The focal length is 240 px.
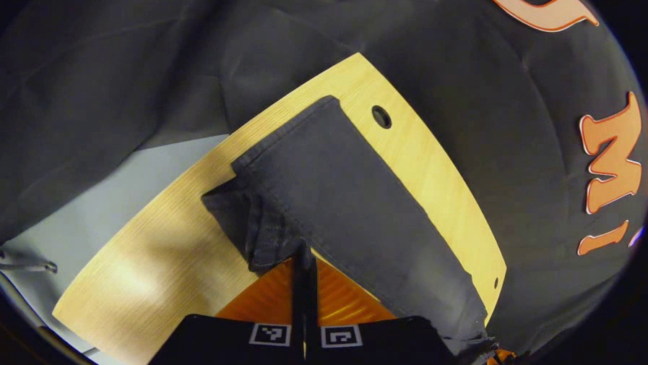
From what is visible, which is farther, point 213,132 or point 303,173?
point 213,132

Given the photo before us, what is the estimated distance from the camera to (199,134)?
2.971 feet

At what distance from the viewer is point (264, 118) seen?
0.936 feet

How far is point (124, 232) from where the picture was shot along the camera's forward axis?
15.4 centimetres

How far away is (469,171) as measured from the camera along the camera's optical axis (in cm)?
59.4

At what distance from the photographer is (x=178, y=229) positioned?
188mm

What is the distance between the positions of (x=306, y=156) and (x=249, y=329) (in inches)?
10.26

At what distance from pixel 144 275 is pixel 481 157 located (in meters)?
0.735

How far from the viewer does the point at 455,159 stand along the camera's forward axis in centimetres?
59.5

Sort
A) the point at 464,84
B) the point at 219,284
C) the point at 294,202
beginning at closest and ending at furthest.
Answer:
the point at 219,284, the point at 294,202, the point at 464,84

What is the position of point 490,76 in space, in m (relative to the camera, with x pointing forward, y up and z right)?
(0.364, 0.253, 0.379)

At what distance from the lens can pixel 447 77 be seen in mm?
432

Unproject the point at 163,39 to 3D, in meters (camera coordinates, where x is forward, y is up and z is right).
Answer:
(0.321, 0.354, -0.349)

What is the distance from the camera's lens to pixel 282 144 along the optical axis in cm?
28.6

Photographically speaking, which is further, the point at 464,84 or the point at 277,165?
the point at 464,84

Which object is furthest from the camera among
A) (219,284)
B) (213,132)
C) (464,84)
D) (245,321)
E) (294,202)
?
(213,132)

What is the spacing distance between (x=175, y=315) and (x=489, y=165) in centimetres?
74.4

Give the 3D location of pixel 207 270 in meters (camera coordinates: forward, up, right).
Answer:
(0.194, -0.102, -0.113)

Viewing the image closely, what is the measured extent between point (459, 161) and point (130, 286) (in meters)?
0.755

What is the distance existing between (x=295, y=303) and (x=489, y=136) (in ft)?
1.994

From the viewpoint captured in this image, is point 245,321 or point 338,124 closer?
point 245,321

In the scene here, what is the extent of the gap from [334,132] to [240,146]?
15.4 centimetres

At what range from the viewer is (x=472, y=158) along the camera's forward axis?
556mm
